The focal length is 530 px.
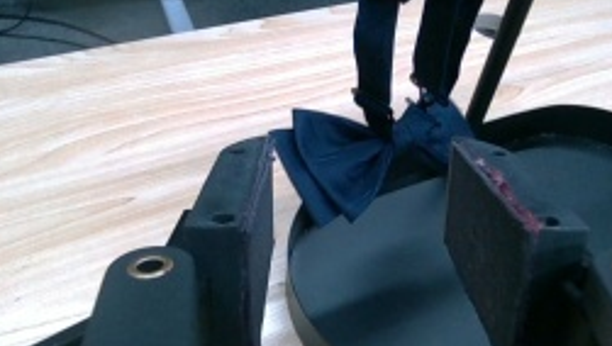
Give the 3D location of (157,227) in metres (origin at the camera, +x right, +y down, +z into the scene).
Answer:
(-0.091, 0.033, 0.324)

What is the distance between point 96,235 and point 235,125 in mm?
127

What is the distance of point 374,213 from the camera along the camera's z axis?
0.341 m

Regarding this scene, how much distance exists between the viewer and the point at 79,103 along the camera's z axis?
394 mm

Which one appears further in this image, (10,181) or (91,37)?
(91,37)

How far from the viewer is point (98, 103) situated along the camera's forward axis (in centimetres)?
39.6

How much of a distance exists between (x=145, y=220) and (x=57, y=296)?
0.064m

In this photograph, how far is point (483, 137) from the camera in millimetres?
373

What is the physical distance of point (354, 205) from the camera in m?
0.227

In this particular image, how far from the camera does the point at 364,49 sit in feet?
0.660

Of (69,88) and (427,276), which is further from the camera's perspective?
(69,88)

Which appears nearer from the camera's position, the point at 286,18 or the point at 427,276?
the point at 427,276

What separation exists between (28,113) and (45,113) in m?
0.012

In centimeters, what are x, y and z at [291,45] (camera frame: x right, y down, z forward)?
(-1.3, -11.5, 46.8)

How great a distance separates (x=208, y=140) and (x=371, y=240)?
13.8 centimetres

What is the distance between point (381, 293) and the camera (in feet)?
0.990

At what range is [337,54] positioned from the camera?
46.3 centimetres

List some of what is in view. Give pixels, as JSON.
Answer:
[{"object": "dark blue bow tie", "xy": [354, 157]}]
